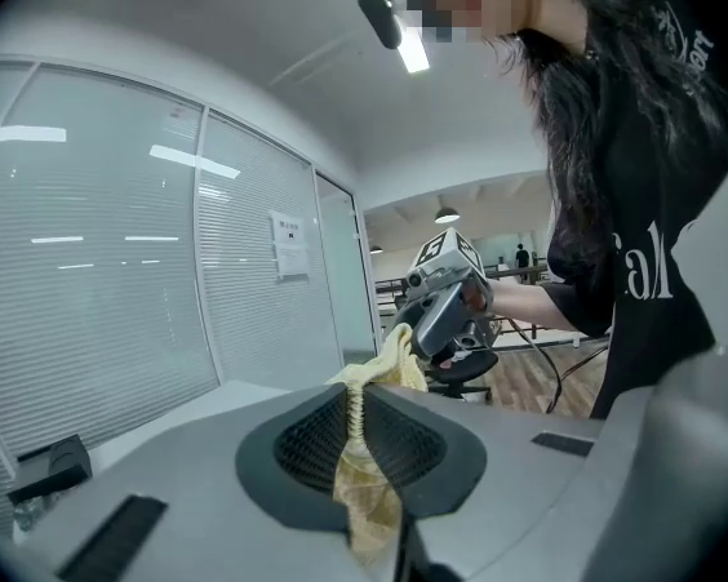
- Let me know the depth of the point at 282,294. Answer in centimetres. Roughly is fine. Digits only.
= 124
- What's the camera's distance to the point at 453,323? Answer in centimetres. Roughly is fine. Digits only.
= 18
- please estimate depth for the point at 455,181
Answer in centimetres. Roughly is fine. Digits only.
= 210
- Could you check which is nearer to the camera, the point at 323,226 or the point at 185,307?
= point at 185,307
